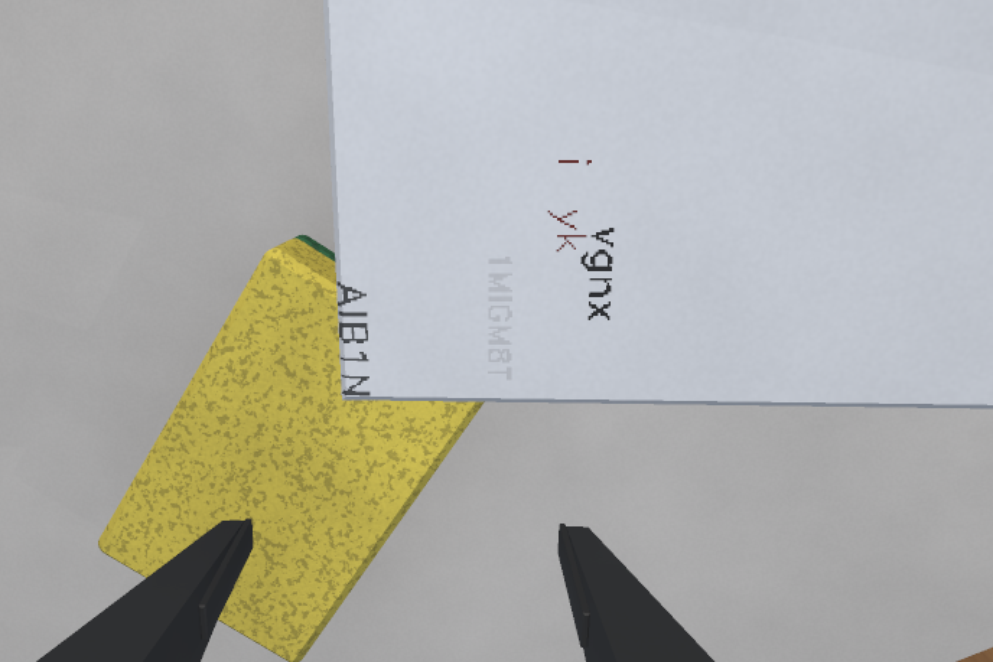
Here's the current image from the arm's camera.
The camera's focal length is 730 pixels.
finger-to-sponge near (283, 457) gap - 3 cm.
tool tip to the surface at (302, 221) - 8 cm.
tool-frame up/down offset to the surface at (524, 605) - Down 4 cm.
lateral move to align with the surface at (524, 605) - Right 3 cm.
